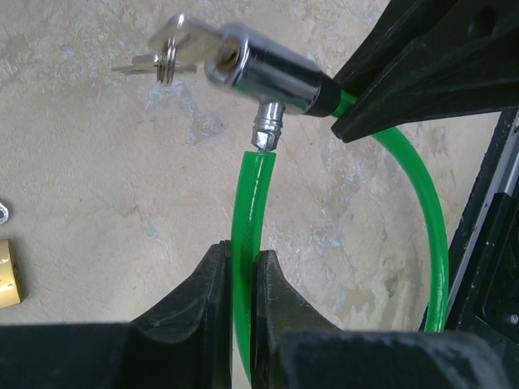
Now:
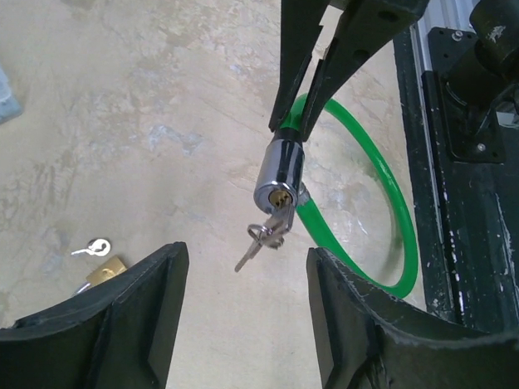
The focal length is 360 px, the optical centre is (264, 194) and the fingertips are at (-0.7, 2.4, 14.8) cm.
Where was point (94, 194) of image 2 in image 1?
[27, 125]
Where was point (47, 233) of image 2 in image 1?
out of view
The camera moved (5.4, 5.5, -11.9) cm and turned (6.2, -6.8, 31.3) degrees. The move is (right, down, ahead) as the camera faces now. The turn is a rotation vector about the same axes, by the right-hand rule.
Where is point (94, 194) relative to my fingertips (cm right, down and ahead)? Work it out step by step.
Same point in image 1: (27, 125)
Lens distortion: small
Without the rotation = (27, 125) rotated by (-6.2, 6.8, -31.3) degrees = (90, 279)
Parallax in y = 279 − 194 = 85 px
Pixels from centre = 279 − 194 = 85 px
Depth = (focal length × move down − pixels from centre × move ahead) ÷ parallax = (360 × 5.5 − 85 × (-11.9)) ÷ 85 = (1980 − (-1011.5)) ÷ 85 = 2991.5 ÷ 85 = 35.2 cm
Right of the camera ≈ -16.8 cm
Down from the camera ≈ 0.0 cm
Offset = (right, down, depth) − fingertips = (-16.8, 0.0, 35.2) − (-0.7, 2.4, 14.8) = (-16.1, -2.4, 20.4) cm
Between the fingers? no
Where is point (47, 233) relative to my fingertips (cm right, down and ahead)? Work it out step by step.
Same point in image 1: out of view, so can't triangulate
Depth by eye ≈ 32.9 cm
Right of the camera ≈ -20.1 cm
Down from the camera ≈ 3.6 cm
Offset = (right, down, depth) − fingertips = (-20.1, 3.6, 32.9) − (-0.7, 2.4, 14.8) = (-19.4, 1.2, 18.1) cm
Between the fingers? no
